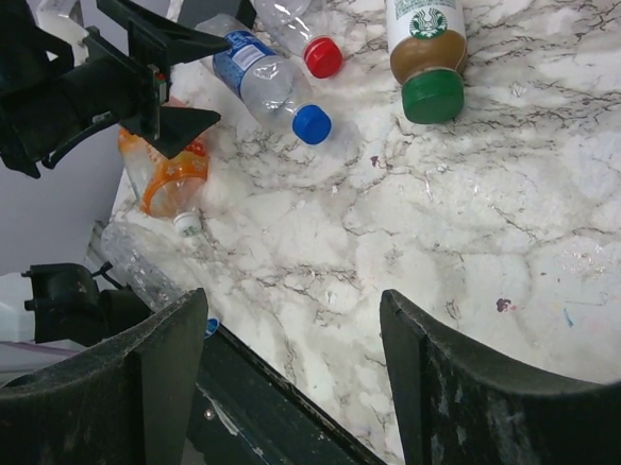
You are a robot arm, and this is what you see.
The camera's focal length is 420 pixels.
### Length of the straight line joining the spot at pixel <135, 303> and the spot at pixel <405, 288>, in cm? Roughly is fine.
Just about 37 cm.

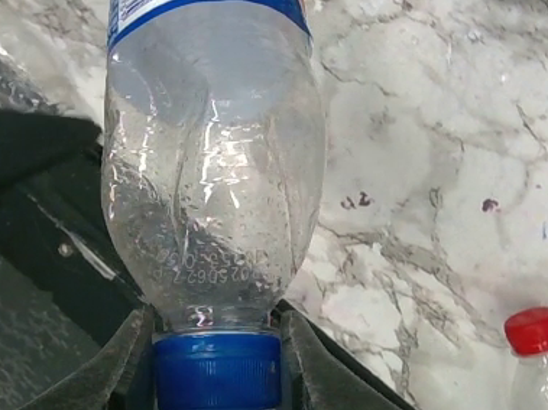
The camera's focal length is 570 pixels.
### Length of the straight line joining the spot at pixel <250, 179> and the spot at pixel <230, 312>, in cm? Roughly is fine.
Just about 3 cm.

